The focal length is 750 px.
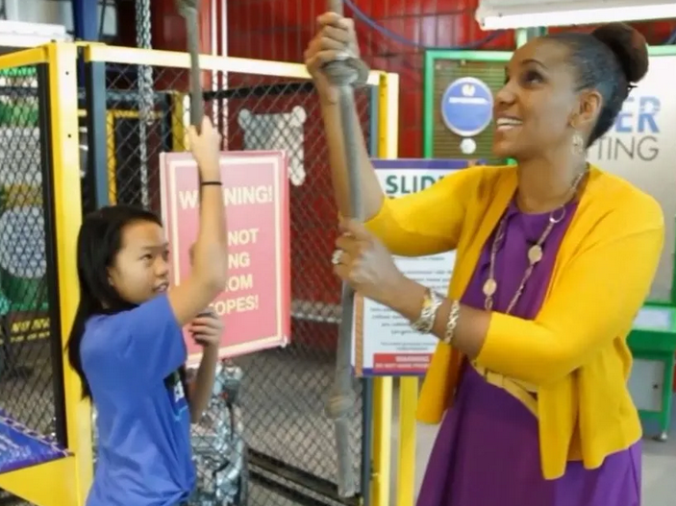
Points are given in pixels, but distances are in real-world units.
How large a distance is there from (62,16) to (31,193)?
125 inches

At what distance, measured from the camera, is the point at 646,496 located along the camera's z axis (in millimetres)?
3218

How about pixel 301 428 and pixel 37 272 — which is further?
pixel 301 428

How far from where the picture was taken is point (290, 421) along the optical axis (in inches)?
159

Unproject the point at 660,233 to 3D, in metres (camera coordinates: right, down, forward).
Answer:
(0.48, -0.03, 1.12)

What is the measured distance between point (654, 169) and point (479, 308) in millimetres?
3132

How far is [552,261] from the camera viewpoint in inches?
45.4

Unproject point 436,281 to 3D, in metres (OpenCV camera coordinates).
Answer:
(0.31, 0.09, 2.35)

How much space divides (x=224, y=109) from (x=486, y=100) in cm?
174

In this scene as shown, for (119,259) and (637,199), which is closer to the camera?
(637,199)

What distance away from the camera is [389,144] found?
252 cm

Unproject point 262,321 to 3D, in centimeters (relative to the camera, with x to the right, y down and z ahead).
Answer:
(-23, 21, 226)

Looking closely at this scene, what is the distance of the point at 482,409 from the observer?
1.26 meters

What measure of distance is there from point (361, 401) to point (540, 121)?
174 cm

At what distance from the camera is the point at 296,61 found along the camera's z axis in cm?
527

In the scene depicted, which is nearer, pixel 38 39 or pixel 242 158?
pixel 242 158

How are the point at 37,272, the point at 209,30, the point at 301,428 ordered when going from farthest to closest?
the point at 209,30, the point at 301,428, the point at 37,272

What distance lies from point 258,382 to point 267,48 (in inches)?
94.9

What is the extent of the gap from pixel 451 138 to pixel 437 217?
3107mm

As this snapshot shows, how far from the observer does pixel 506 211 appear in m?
1.25

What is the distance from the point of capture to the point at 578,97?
1163 mm

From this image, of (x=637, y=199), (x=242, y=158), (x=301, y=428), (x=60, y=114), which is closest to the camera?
(x=637, y=199)

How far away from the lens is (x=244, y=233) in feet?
7.14
